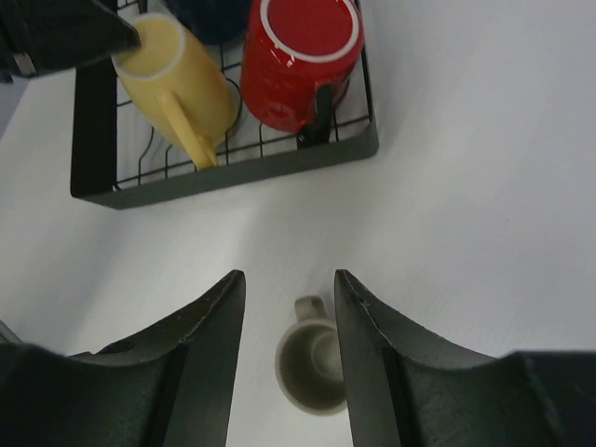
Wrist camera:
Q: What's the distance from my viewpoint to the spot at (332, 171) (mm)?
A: 336 millimeters
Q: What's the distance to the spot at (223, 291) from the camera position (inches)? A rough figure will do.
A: 4 inches
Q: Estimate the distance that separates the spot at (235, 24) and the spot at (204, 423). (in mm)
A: 363 millimeters
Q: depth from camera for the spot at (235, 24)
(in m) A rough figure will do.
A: 0.35 meters
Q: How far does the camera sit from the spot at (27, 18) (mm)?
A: 202 millimeters
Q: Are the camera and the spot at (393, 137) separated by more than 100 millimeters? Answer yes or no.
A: Yes
